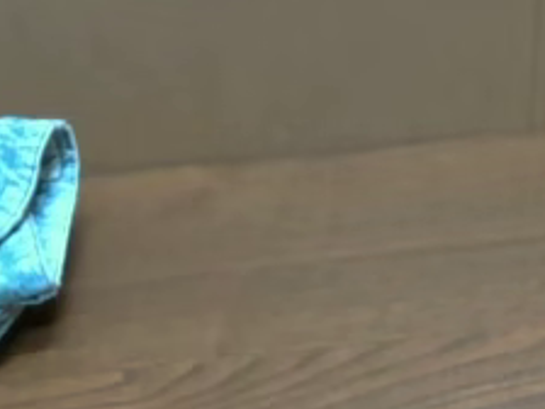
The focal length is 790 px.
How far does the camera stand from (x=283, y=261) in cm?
48.8

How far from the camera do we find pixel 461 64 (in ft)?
1.966

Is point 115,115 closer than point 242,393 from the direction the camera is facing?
No

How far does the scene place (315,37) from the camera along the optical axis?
594 millimetres

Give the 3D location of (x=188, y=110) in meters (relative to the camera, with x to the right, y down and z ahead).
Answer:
(-0.063, -0.071, 0.622)

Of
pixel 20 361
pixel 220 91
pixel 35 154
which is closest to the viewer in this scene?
pixel 20 361

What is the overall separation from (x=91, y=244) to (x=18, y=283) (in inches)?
5.03

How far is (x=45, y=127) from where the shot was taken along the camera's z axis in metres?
0.493

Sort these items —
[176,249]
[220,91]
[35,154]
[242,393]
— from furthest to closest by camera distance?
1. [220,91]
2. [176,249]
3. [35,154]
4. [242,393]

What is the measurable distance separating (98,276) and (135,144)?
0.535 feet

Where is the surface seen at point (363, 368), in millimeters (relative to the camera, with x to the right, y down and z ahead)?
(45, 81, 385)

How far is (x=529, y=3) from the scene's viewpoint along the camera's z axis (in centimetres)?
58.0

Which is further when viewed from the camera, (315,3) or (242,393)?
(315,3)

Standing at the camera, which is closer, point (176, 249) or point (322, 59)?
point (176, 249)

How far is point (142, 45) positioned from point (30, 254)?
8.85 inches

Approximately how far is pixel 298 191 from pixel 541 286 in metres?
0.203

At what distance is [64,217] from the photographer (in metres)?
0.481

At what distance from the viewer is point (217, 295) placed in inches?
18.20

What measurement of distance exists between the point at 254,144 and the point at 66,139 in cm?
15.9

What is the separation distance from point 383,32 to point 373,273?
0.701 feet

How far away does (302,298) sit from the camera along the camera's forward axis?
1.472 ft

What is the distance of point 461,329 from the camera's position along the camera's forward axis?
15.89 inches

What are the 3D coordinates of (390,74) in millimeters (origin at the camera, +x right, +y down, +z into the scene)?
(91, -99, 604)
